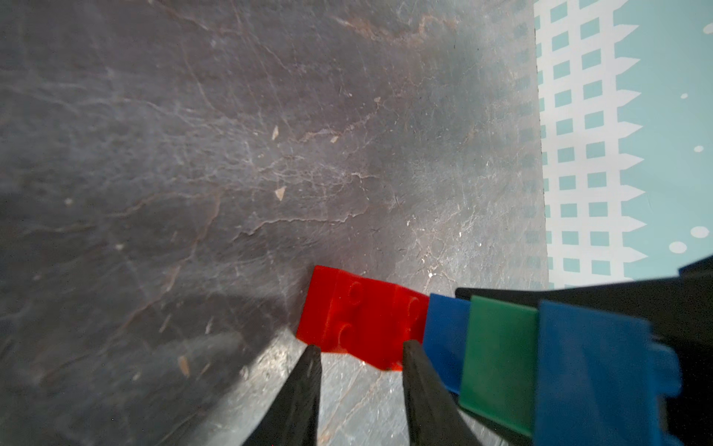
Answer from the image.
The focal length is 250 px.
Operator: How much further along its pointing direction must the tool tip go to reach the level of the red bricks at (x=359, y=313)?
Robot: 0.018 m
